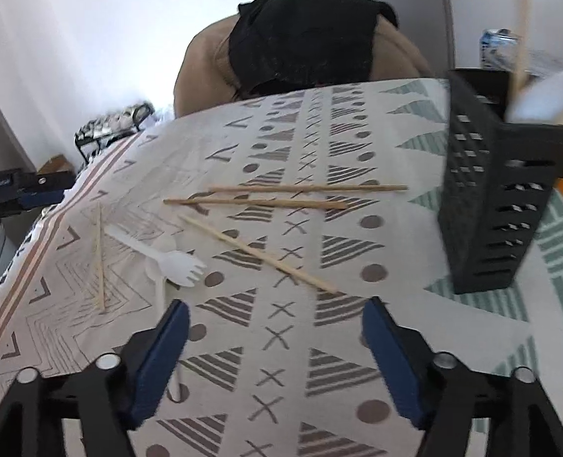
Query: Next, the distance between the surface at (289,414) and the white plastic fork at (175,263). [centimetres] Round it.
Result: 15 centimetres.
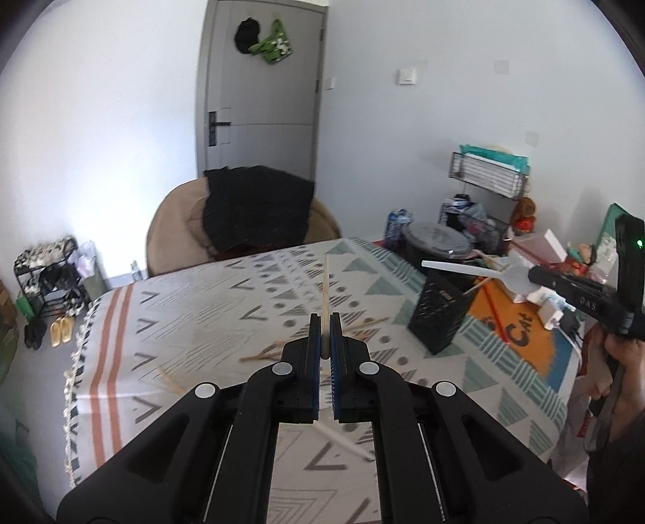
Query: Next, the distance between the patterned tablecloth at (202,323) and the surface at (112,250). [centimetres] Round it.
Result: 161 centimetres.
